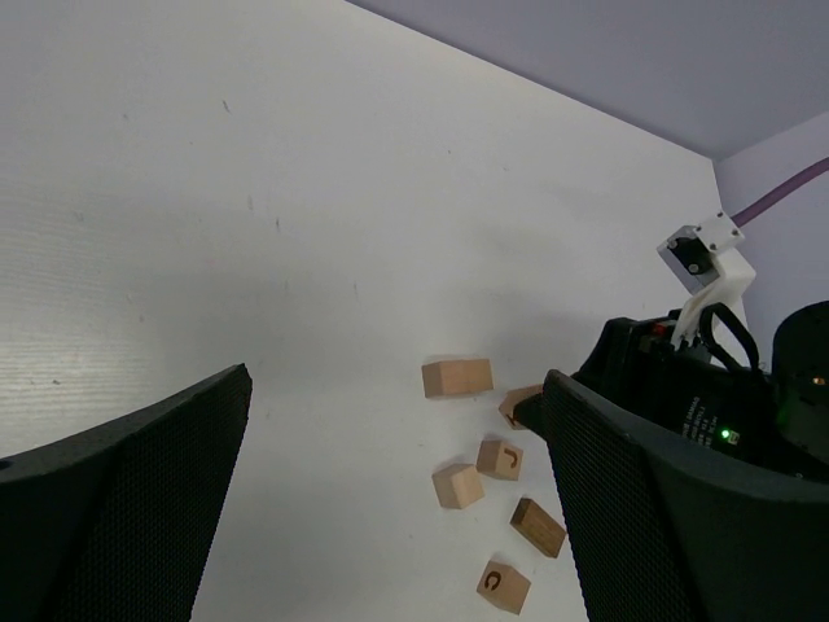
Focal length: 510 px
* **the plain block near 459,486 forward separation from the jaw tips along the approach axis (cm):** 8.3
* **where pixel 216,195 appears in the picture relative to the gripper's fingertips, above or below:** above
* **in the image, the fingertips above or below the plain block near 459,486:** above
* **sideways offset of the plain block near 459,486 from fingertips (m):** right: 0.045
